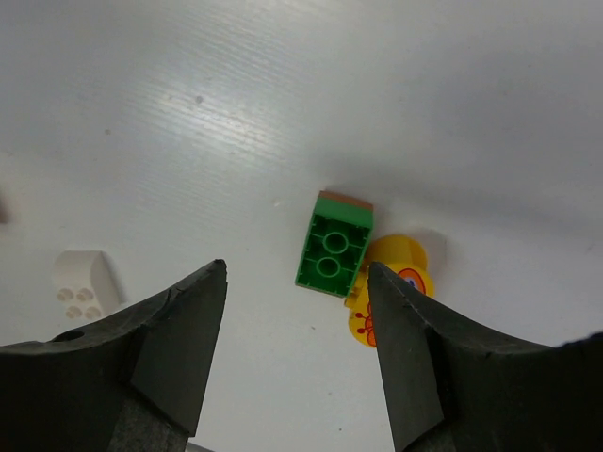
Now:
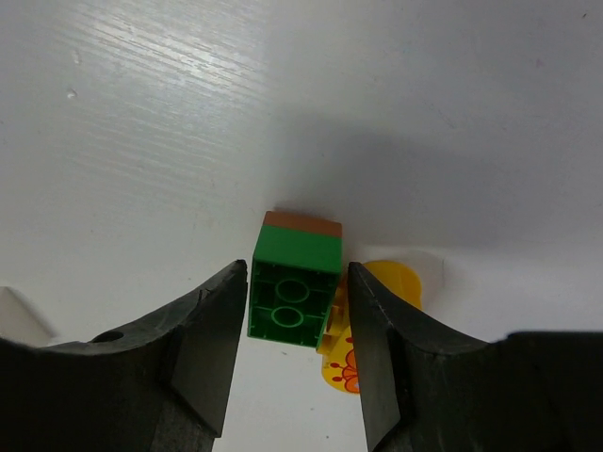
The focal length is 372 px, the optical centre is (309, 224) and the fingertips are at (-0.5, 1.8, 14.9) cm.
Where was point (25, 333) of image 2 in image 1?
[106, 293]
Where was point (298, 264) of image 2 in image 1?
[344, 220]
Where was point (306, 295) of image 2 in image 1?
[345, 247]
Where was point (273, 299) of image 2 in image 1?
[319, 251]
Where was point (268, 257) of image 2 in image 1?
[323, 213]
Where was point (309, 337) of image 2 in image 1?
[342, 287]
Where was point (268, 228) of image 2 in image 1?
[322, 199]
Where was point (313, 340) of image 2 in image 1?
[344, 289]
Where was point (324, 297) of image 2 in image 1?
[357, 251]
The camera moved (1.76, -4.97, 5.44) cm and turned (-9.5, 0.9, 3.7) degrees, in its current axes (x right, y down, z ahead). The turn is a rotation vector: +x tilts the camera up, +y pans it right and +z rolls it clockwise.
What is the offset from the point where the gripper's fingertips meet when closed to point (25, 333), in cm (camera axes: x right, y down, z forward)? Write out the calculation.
Match in image 1: (106, 293)
Lens distortion: small
Without the rotation = (106, 293) rotated by (9.5, -0.9, -3.7) degrees = (105, 244)
Disparity in y = 244 - 333 = -89 px
Pixels from centre = 244 - 224 = 20 px
Depth = (focal length * move down - pixels from centre * move ahead) / disparity = (372 * (-4.97) - 20 * 5.44) / (-89) = (-1848.84 - 108.8) / (-89) = -1957.64 / (-89) = 22.0 cm
Right of the camera ~ -17.0 cm
Down from the camera ~ 6.6 cm
Offset = (right, down, depth) - fingertips = (-17.0, 6.6, 22.0) - (-0.5, 1.8, 14.9) = (-16.5, 4.8, 7.1) cm
Between the fingers? no
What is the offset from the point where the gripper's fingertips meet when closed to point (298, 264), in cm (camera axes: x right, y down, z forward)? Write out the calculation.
Match in image 1: (344, 220)
Lens distortion: small
Without the rotation = (344, 220) rotated by (9.5, -0.9, -3.7) degrees = (336, 156)
Disparity in y = 156 - 264 = -108 px
Pixels from centre = 156 - 224 = -68 px
Depth = (focal length * move down - pixels from centre * move ahead) / disparity = (372 * (-4.97) - (-68) * 5.44) / (-108) = (-1848.84 - (-369.92)) / (-108) = -1478.92 / (-108) = 13.7 cm
Right of the camera = (x - centre x) * depth / focal length = (298 - 309) * 13.7 / 372 = -0.4 cm
Down from the camera = (y - centre y) * depth / focal length = (264 - 224) * 13.7 / 372 = 1.5 cm
Offset = (right, down, depth) - fingertips = (-0.4, 1.5, 13.7) - (-0.5, 1.8, 14.9) = (0.1, -0.3, -1.2) cm
Between the fingers? maybe
